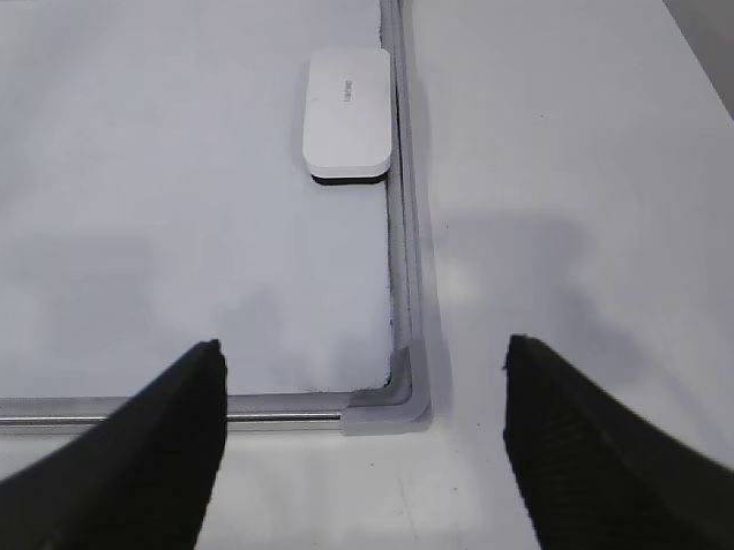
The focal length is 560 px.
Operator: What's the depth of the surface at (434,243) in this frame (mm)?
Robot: 370 millimetres
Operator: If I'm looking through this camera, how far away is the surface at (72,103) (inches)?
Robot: 17.8 inches
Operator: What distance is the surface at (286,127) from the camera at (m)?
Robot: 0.430 metres
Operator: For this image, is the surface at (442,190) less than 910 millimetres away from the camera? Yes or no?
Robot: yes
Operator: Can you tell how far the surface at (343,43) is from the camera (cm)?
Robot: 49.0 centimetres
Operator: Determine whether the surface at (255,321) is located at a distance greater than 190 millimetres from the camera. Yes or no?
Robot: yes
